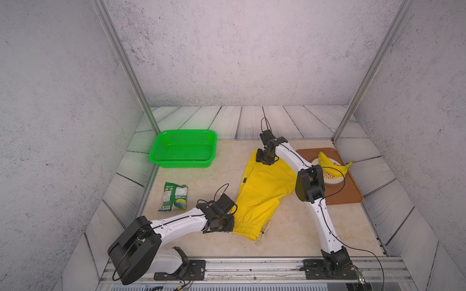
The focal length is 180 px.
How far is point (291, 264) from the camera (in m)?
0.765
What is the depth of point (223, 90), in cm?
100.6
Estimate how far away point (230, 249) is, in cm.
80.2
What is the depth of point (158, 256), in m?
0.521
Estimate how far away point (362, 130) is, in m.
1.001
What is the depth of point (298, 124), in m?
1.182
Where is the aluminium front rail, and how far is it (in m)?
(244, 275), 0.735 m
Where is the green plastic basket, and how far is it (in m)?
(170, 148), 1.180 m
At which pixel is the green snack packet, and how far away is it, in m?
(175, 197), 0.937 m
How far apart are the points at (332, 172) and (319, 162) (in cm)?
9.6
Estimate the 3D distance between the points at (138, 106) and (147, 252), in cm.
85.4
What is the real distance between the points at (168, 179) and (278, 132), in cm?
75.2
